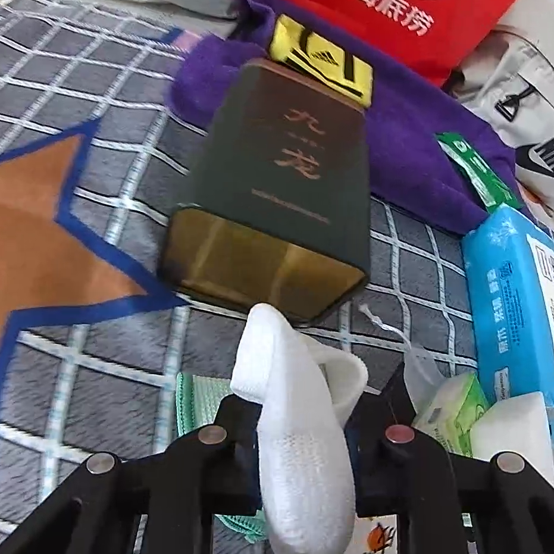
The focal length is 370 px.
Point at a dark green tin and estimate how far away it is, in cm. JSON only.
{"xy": [277, 191], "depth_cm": 13.3}
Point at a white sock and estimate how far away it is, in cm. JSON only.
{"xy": [294, 430], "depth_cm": 6.9}
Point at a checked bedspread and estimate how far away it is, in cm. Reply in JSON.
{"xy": [83, 371], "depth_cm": 12.4}
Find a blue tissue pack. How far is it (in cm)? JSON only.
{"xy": [526, 310], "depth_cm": 20.6}
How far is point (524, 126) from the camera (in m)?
0.40
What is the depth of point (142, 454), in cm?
12.0
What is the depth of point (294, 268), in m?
0.14
